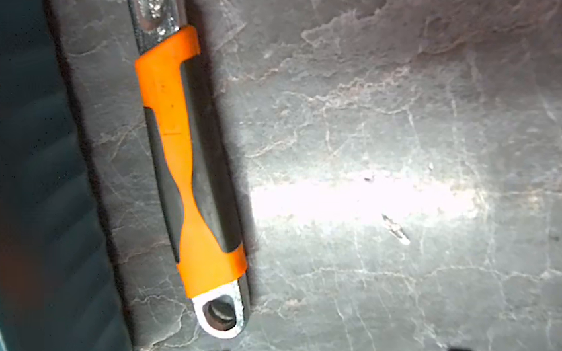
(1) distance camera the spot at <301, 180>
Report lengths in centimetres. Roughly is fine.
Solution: around 17 cm
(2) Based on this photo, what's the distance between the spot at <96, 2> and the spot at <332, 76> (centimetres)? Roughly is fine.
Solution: around 9 cm
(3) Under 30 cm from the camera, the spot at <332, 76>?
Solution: yes
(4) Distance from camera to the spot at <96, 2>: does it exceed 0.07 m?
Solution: yes
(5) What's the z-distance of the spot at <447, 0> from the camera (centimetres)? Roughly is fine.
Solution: around 13 cm
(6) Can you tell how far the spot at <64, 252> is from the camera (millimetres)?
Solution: around 177 mm
